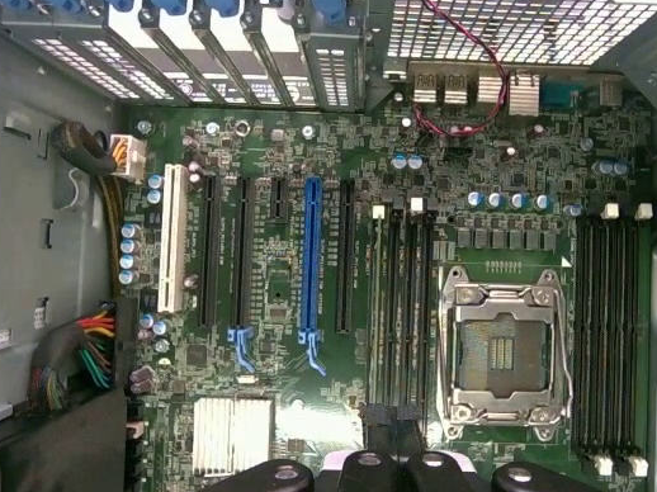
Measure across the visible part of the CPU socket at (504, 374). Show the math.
Physical size ≈ 8.3 cm
Edges: (503, 424), (507, 285)
Apparent size = sqrt((507 - 503)^2 + (424 - 285)^2) = 139 px
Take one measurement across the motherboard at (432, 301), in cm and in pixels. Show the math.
Physical size ≈ 30.6 cm
Edges: (141, 304), (647, 299)
Apparent size = sqrt((647 - 141)^2 + (304 - 299)^2) = 506 px
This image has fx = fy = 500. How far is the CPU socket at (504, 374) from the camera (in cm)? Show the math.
Distance from the camera = focal length * physical size / apparent size = 500 * 8.3 / 139 = 29.9 cm
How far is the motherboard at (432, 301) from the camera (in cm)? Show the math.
Distance from the camera = focal length * physical size / apparent size = 500 * 30.6 / 506 = 30.2 cm
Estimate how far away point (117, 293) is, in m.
0.30
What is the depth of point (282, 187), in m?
0.30
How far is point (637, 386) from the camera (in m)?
0.30
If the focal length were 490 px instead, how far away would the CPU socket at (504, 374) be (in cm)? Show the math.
Distance from the camera = focal length * physical size / apparent size = 490 * 8.3 / 139 = 29.3 cm
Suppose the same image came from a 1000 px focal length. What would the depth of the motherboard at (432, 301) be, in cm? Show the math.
Distance from the camera = focal length * physical size / apparent size = 1000 * 30.6 / 506 = 60.5 cm
